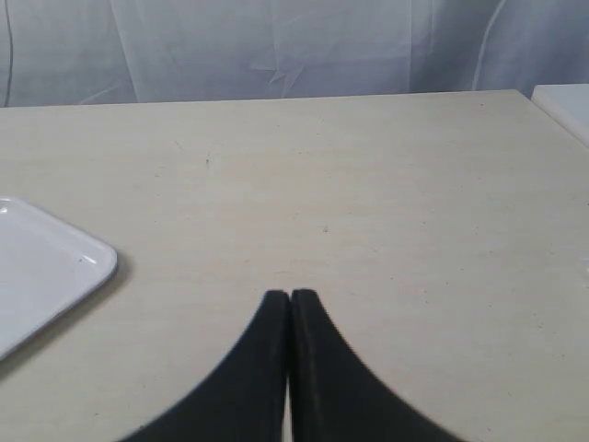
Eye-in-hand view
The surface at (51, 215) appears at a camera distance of 43.2 cm.
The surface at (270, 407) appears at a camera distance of 6.8 cm.
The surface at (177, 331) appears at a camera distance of 32.4 cm.
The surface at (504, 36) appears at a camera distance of 73.8 cm.
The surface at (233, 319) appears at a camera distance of 33.1 cm.
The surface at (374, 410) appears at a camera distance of 6.7 cm.
